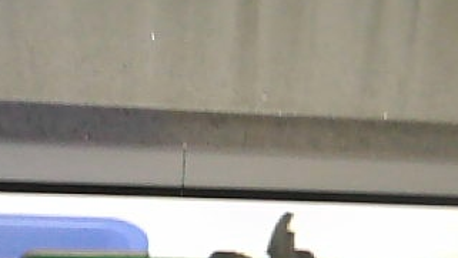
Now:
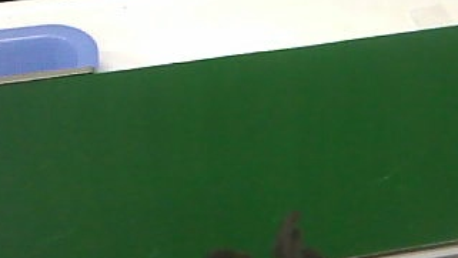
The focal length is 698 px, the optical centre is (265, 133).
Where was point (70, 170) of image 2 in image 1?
out of view
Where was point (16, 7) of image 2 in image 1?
[79, 203]
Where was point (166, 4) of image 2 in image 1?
[211, 219]
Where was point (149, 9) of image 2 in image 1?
[195, 220]
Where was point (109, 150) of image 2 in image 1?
out of view
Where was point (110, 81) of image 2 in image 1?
out of view
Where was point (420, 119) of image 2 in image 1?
out of view
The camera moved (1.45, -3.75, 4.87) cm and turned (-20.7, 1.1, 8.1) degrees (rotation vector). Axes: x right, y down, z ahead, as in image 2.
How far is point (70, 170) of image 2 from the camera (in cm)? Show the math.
In image 1: out of view, so can't triangulate
Estimated depth ≈ 35.0 cm
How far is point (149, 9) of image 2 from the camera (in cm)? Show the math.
In image 1: (195, 220)
Lens distortion: small
With the camera's turn undone = (195, 220) rotated by (20.7, -1.1, -8.1) degrees = (175, -25)
Disparity in y = -25 − 9 = -34 px
Pixels from centre = -25 − 133 = -158 px
Depth = (focal length × move down − pixels from centre × move ahead) / disparity = (698 × (-3.75) − (-158) × 4.87) / (-34) = (-2617.5 − (-769.46)) / (-34) = -1848.04 / (-34) = 54.4 cm
